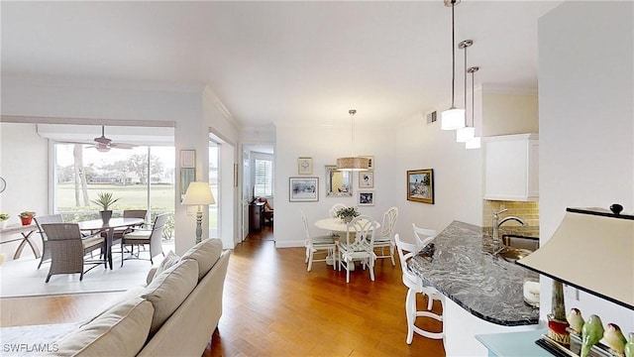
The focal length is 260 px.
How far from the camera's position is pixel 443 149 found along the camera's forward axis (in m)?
4.28

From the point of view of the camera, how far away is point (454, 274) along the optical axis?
171cm

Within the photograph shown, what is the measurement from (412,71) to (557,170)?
7.26 ft

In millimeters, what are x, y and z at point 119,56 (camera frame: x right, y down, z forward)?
(-1970, -1220, 2617)

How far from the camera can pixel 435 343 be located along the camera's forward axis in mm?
2334

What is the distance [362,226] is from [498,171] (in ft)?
6.32

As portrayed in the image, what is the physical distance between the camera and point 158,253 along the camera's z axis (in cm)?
473

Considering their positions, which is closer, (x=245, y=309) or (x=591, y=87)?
(x=591, y=87)

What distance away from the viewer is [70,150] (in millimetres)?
5934

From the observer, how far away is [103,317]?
117 cm

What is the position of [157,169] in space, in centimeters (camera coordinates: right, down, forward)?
(-393, -23, 644)

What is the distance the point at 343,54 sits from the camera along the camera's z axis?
2529 millimetres

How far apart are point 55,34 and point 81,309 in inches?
110

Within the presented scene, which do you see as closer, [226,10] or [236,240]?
[226,10]

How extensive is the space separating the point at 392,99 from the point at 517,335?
3480mm

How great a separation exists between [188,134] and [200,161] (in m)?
0.38

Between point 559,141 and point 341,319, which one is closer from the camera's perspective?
point 559,141

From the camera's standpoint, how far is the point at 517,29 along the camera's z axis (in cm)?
215

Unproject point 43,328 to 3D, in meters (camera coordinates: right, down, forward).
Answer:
(-2.60, 1.43, 2.49)

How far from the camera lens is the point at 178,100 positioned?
3.44 metres

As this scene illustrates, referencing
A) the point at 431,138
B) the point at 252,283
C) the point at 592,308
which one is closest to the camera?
the point at 592,308

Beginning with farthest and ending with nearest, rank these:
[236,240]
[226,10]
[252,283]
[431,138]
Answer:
[236,240], [431,138], [252,283], [226,10]

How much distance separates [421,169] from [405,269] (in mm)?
3002
